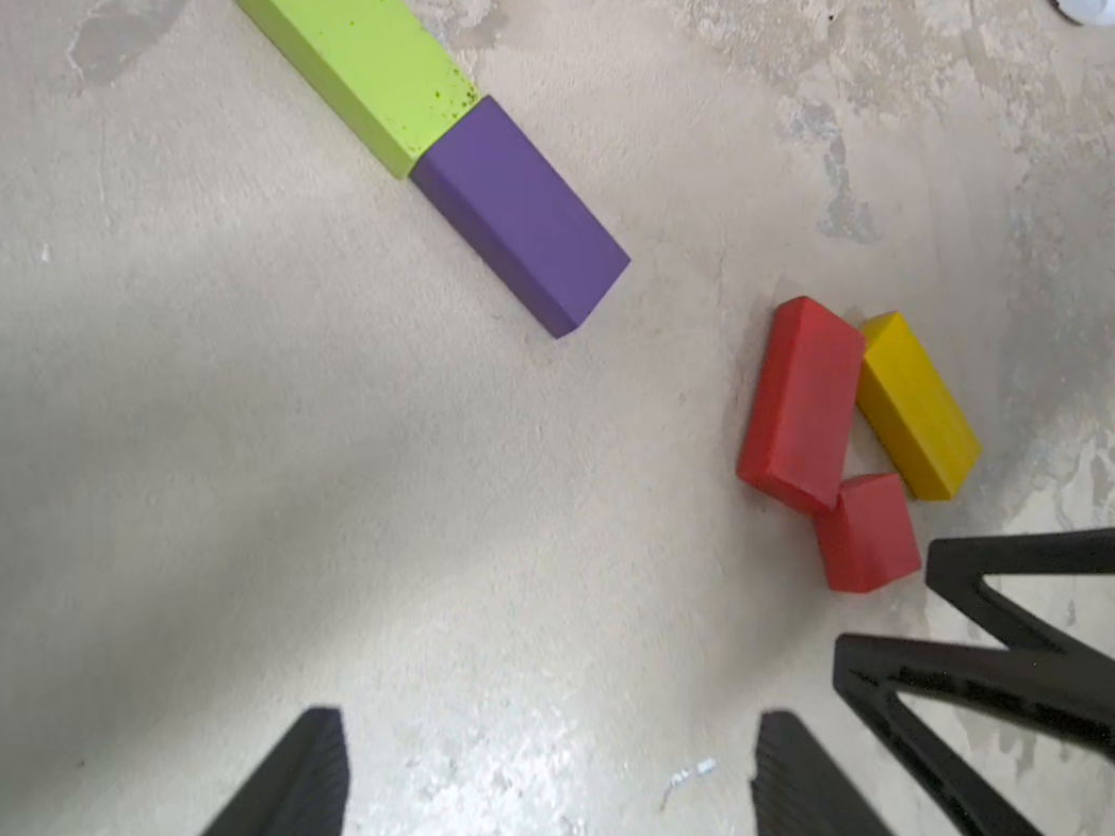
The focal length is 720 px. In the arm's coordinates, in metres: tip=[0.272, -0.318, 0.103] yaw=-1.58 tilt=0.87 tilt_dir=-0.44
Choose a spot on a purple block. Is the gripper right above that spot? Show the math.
Purple block: at (489, 181)
Where the gripper would land: (401, 673)
Gap right in the image ≈ 0.012 m
Gap up in the image ≈ 0.117 m
Image right, in the arm's axes = (cos(yaw), sin(yaw)) = (cos(-1.58), sin(-1.58)) = (-0.009, -1.000)
Image up, in the arm's axes = (-sin(yaw), cos(yaw)) = (1.000, -0.009)
Move = gap right × image right + gap up × image up = 0.012 × (-0.009, -1.000) + 0.117 × (1.000, -0.009) = (0.117, -0.013) m
Target = tip + move = (0.272, -0.318) + (0.117, -0.013) = (0.389, -0.331) m
Distance to move = √(0.117² + (-0.013)²) = 0.118 m
Lined up (within 0.02 m)? 0.118 ≥ 0.02, so no
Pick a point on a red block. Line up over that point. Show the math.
Red block: at (794, 452)
Where the gripper would land: (401, 673)
Gap right in the image ≈ 0.118 m
Gap up in the image ≈ 0.056 m
Image right, in the arm's axes = (cos(yaw), sin(yaw)) = (cos(-1.58), sin(-1.58)) = (-0.009, -1.000)
Image up, in the arm's axes = (-sin(yaw), cos(yaw)) = (1.000, -0.009)
Move = gap right × image right + gap up × image up = 0.118 × (-0.009, -1.000) + 0.056 × (1.000, -0.009) = (0.055, -0.119) m
Target = tip + move = (0.272, -0.318) + (0.055, -0.119) = (0.327, -0.437) m
Distance to move = √(0.055² + (-0.119)²) = 0.131 m
Lined up already (within 0.02 m)? 0.131 ≥ 0.02, so no
